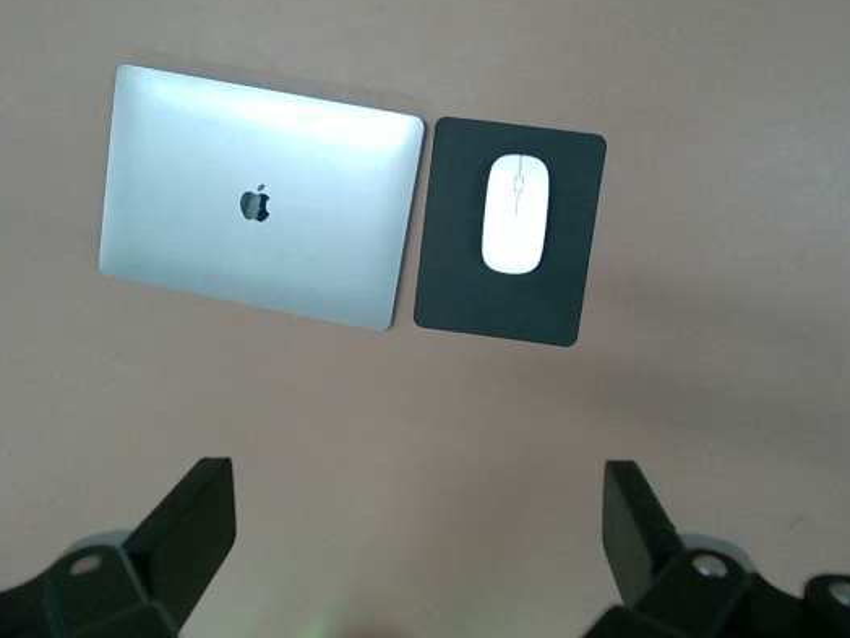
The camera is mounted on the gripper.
Input: Please report the distance between the fingertips and the mouse located at x=519, y=176. Measure in cm. No need to be exact. Just the number.
Output: 45
